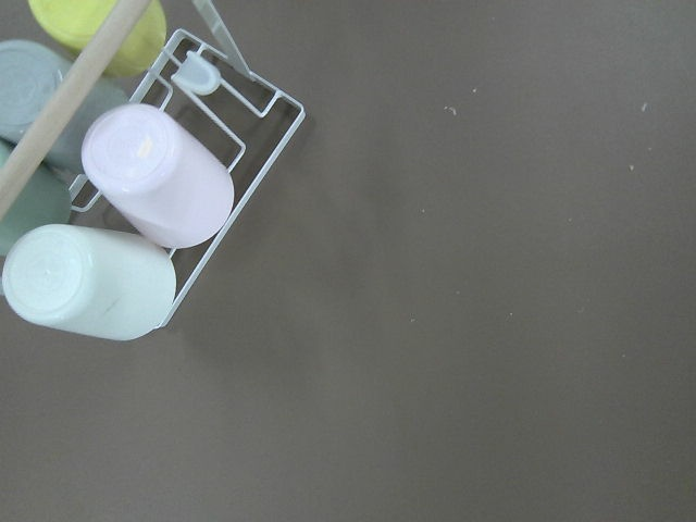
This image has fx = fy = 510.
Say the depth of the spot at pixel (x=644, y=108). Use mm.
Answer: about 435 millimetres
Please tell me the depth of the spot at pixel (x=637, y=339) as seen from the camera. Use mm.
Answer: about 428 millimetres
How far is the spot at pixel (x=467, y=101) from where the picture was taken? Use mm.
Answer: about 439 millimetres
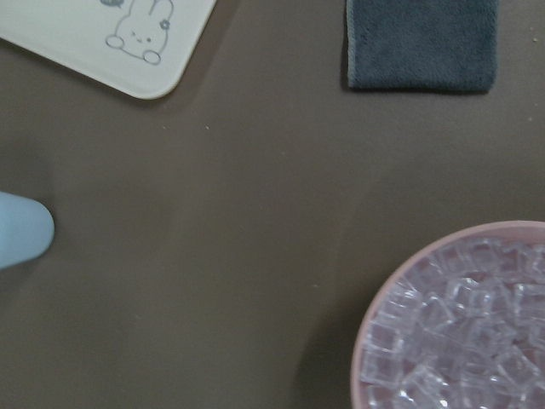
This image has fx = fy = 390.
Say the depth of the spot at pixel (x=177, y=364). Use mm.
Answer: about 357 millimetres
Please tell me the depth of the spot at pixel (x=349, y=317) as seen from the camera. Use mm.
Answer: about 340 millimetres
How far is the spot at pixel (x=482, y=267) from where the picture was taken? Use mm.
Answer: about 274 millimetres
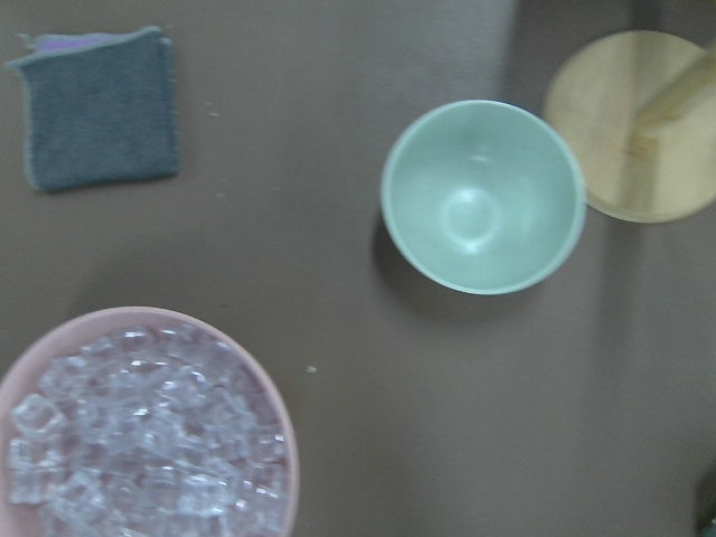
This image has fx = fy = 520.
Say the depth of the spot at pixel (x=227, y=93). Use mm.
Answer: about 430 millimetres
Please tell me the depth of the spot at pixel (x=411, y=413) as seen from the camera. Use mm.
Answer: about 395 millimetres
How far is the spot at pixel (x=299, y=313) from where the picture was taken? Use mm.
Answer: about 408 millimetres
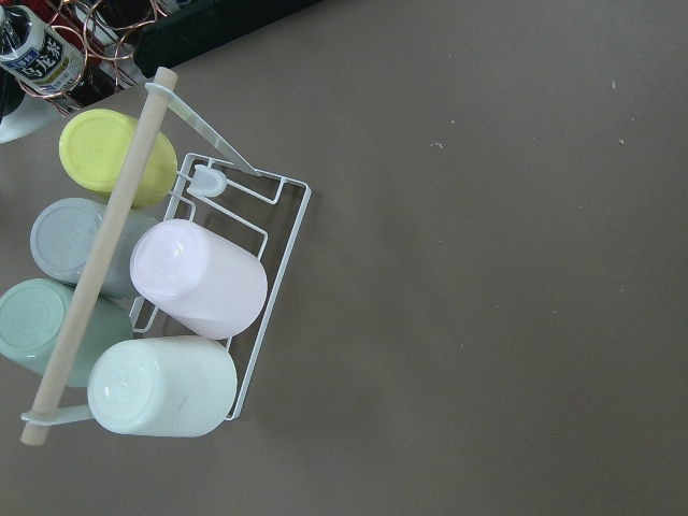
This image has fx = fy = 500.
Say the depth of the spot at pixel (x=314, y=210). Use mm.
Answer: about 481 millimetres
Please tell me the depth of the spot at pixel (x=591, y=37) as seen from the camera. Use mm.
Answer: about 462 millimetres
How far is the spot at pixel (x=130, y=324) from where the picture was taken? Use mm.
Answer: about 416 millimetres
